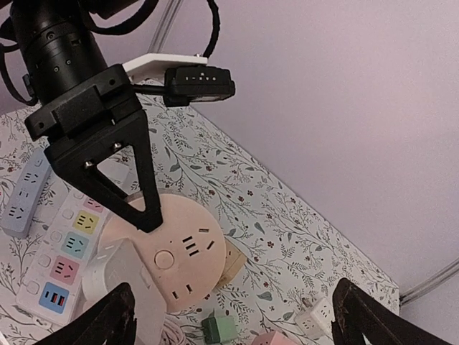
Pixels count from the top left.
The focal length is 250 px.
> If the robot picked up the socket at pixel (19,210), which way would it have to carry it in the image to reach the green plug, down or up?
down
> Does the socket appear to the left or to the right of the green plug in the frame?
left
